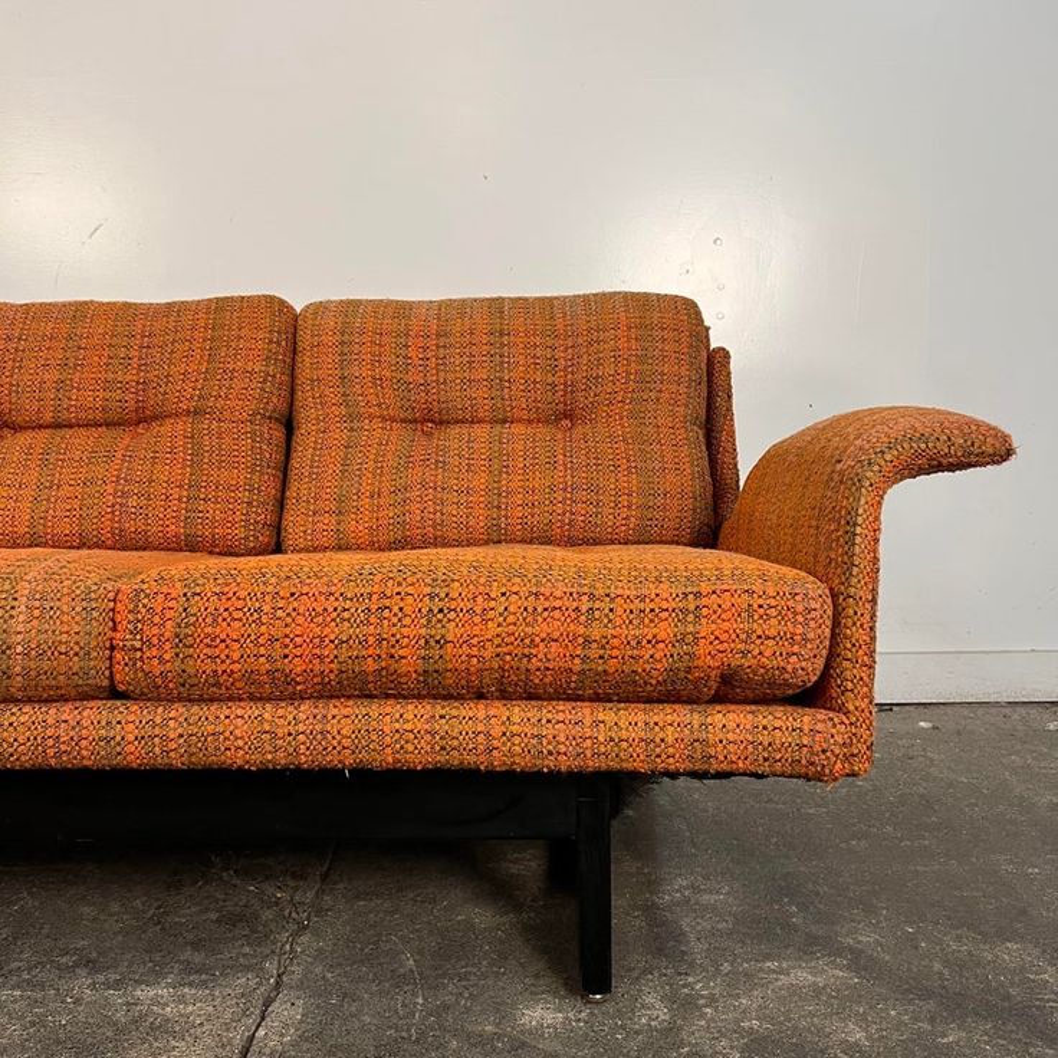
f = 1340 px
More than 50 centimetres wide: is that true of the curved armrest at (844, 525)?
no
More than 1.4 centimetres wide: is that true of the black metal leg at (594, 884)?
yes
longest dimension the orange seat cushion at (476, 626)
In cm, please.
61.1 centimetres
